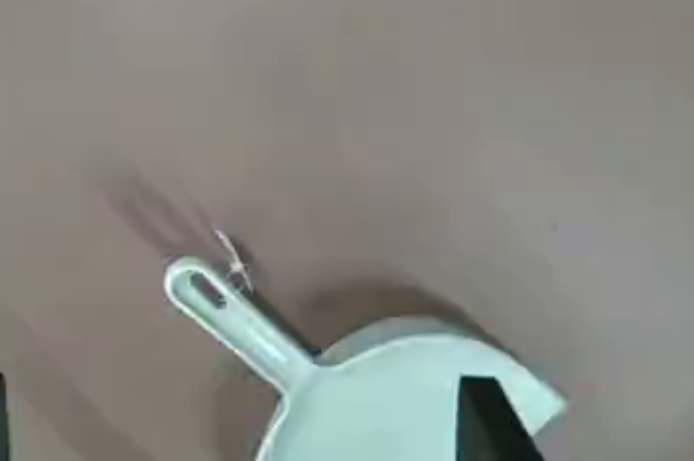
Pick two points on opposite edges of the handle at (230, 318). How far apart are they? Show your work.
Physical size: about 12.8 cm
Opposite edges: (168, 266), (305, 380)
Apparent size = sqrt((305 - 168)^2 + (380 - 266)^2) = 178 px
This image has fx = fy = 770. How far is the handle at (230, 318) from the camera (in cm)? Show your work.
Distance from the camera = focal length * physical size / apparent size = 770 * 12.8 / 178 = 55.4 cm
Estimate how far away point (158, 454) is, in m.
0.588
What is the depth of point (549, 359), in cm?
57.6
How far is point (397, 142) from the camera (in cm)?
55.4
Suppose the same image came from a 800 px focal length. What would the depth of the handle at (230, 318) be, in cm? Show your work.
Distance from the camera = focal length * physical size / apparent size = 800 * 12.8 / 178 = 57.5 cm
